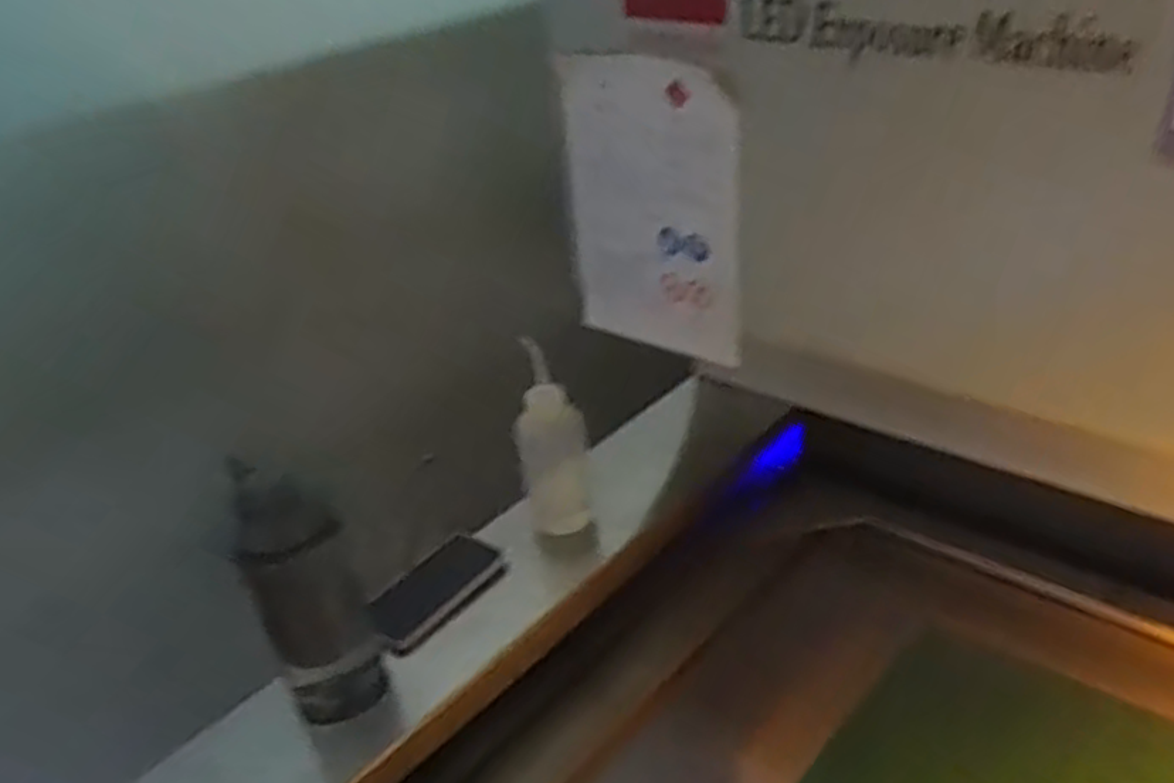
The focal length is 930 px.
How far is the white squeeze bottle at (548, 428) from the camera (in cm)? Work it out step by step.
Opposite edges: (533, 340), (567, 541)
True size parallel to the image plane: about 21.8 cm
Size in pixels = sqrt((567 - 533)^2 + (541 - 340)^2) = 204 px
Depth = focal length * true size / size in pixels = 930 * 21.8 / 204 = 99.4 cm
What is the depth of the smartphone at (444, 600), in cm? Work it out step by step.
Opposite edges: (383, 646), (500, 550)
True size parallel to the image plane: about 15.4 cm
Size in pixels = sqrt((500 - 383)^2 + (646 - 550)^2) = 151 px
Depth = focal length * true size / size in pixels = 930 * 15.4 / 151 = 94.8 cm
